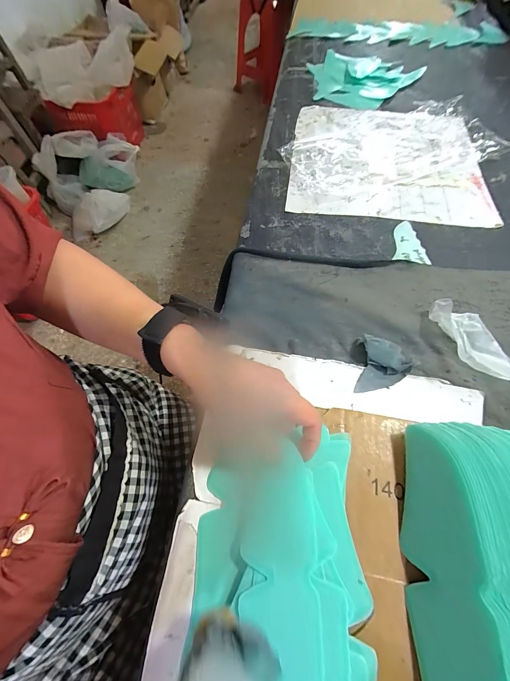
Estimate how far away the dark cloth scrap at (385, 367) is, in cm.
32.3
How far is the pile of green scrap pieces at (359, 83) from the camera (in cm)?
62.8
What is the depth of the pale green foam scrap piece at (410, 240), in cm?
41.1
